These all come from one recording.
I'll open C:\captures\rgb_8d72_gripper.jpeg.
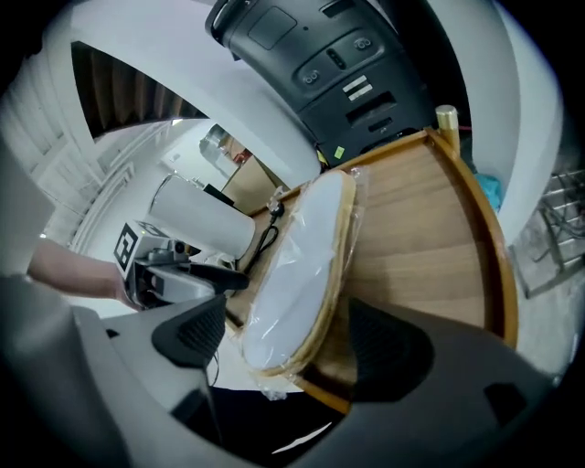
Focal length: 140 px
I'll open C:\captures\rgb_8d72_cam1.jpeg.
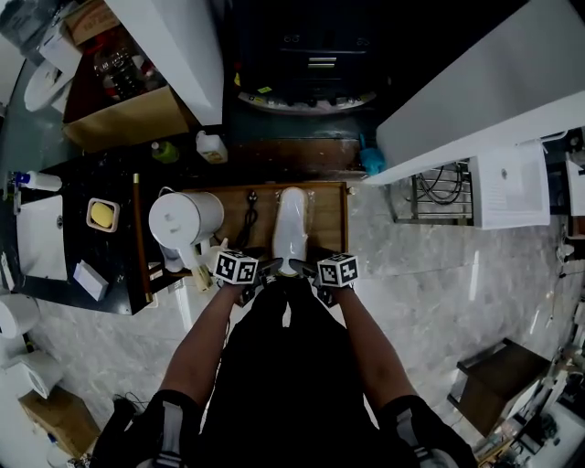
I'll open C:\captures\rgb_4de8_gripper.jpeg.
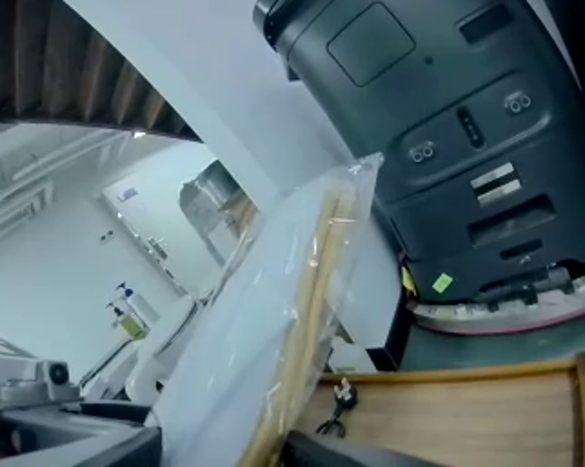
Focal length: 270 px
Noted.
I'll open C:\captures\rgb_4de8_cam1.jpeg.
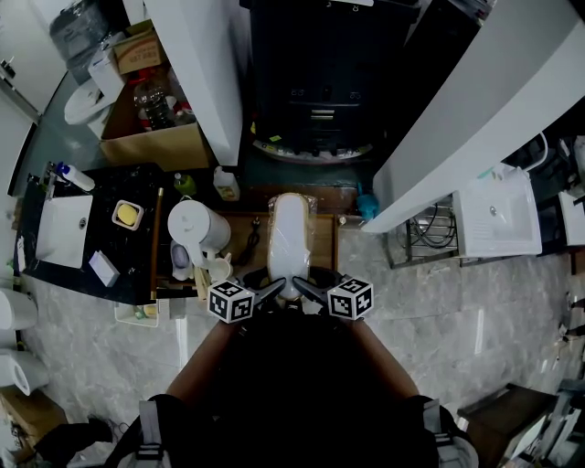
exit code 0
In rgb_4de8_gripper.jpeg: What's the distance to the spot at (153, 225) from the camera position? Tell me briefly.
Estimated at 3.274 metres.
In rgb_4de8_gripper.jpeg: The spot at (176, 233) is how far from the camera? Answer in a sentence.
It's about 3.418 metres away.
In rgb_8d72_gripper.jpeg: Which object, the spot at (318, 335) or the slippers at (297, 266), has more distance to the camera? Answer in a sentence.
It's the slippers at (297, 266).
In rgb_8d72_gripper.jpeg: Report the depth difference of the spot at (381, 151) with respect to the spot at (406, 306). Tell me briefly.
0.074 metres farther.
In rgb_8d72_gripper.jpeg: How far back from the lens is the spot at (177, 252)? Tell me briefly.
Roughly 0.179 metres from the viewpoint.
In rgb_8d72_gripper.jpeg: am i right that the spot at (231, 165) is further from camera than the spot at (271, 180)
Yes.
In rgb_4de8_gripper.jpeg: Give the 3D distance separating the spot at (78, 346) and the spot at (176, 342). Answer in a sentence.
I'd say 2.953 metres.
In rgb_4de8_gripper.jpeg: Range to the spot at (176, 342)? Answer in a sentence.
That's 0.321 metres.
